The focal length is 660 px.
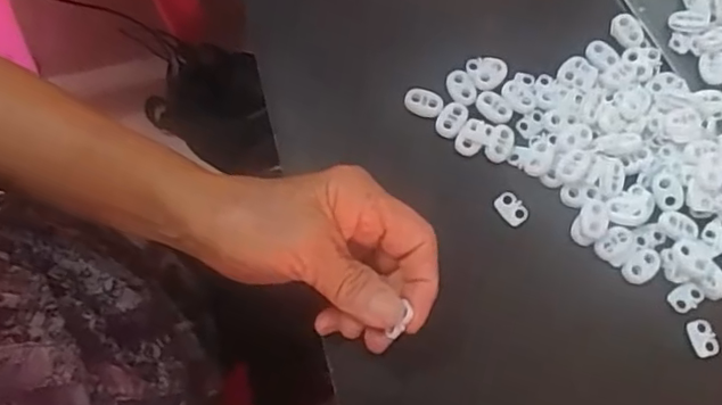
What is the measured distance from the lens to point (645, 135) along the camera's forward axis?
0.373 meters

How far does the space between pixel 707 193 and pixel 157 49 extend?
1057 millimetres

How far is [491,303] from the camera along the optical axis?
0.395 metres

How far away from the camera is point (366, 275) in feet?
1.007

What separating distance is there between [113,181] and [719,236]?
0.324 meters

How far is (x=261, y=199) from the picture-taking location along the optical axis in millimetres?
299

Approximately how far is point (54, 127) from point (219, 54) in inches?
32.76

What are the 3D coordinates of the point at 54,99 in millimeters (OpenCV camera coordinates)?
(-170, -57, 363)

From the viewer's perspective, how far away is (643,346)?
36.4 centimetres

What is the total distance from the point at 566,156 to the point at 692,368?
13.1 cm

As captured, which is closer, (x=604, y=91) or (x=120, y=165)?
(x=120, y=165)

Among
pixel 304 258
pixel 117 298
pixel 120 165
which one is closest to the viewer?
pixel 304 258

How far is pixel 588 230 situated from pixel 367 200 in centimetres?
13.2

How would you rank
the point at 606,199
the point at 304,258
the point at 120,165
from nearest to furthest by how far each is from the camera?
the point at 304,258 → the point at 120,165 → the point at 606,199

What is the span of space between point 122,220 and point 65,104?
7.3cm

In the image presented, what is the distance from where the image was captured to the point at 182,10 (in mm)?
1117

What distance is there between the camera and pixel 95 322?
37.1 cm

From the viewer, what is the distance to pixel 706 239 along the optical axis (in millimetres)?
360

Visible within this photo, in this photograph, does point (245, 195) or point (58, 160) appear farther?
point (58, 160)

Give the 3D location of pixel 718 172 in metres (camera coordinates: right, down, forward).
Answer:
(0.194, -0.016, 0.358)

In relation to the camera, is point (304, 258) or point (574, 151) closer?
point (304, 258)

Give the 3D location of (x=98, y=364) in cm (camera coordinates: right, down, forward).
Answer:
(-14.4, 8.9, 36.0)

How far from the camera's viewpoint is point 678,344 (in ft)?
1.157
